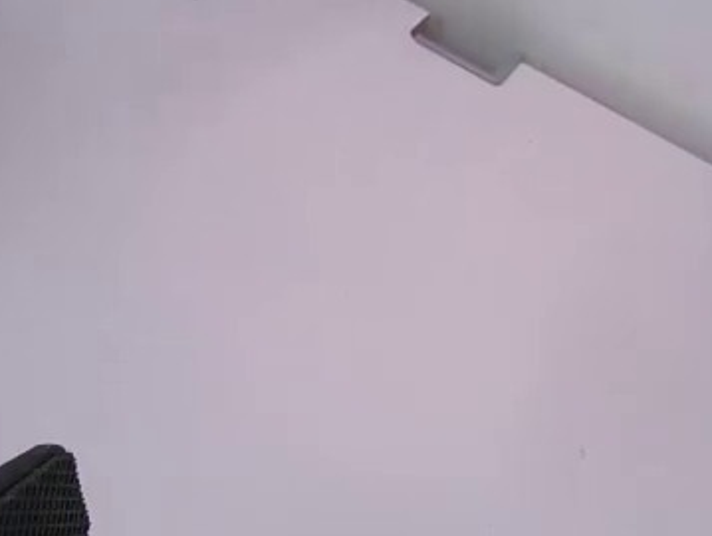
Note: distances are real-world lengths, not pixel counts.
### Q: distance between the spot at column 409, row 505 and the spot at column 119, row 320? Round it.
14 cm

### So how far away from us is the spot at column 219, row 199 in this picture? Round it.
37 cm

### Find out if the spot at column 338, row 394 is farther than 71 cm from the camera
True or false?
False

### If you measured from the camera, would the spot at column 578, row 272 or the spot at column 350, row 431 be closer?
The spot at column 350, row 431

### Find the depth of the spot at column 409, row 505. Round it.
30 cm

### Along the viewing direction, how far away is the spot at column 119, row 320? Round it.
33 cm

